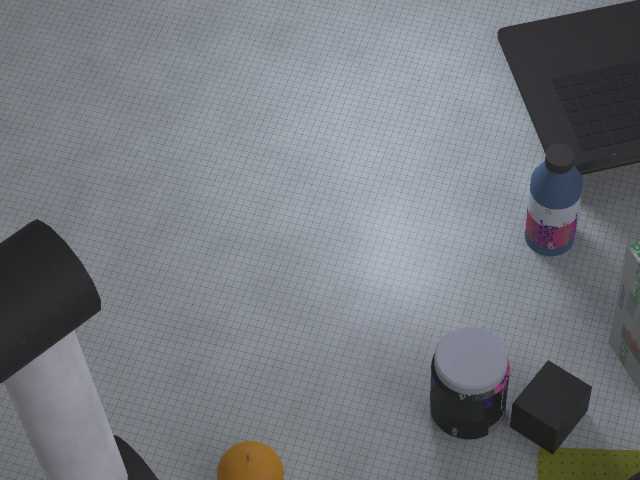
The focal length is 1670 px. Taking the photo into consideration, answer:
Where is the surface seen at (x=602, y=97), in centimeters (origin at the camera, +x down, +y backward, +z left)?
(-16.5, -192.8, -32.6)

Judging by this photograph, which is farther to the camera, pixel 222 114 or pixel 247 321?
pixel 222 114

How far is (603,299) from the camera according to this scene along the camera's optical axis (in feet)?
5.841

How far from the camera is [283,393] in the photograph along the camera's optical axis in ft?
5.662

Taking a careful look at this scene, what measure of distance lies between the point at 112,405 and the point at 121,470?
0.324 m

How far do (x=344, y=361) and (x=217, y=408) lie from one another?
5.59 inches

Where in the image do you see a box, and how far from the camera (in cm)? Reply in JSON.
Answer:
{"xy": [550, 407], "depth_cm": 164.7}

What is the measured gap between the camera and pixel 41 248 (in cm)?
121.5

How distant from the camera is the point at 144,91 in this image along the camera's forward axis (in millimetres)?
1975

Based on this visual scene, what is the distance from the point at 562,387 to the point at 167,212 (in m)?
0.495

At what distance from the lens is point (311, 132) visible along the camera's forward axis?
6.329 feet

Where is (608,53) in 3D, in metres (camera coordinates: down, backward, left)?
(-0.220, -1.969, -0.340)

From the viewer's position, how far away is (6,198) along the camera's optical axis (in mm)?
1888

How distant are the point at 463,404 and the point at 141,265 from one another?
413 millimetres

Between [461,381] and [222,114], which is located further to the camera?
[222,114]

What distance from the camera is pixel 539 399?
1.653m

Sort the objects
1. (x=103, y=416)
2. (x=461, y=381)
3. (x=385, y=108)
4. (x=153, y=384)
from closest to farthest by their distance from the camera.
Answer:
(x=103, y=416) < (x=461, y=381) < (x=153, y=384) < (x=385, y=108)

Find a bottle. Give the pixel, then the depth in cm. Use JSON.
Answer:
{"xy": [553, 202], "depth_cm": 173.8}

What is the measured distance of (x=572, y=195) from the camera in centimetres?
173.6
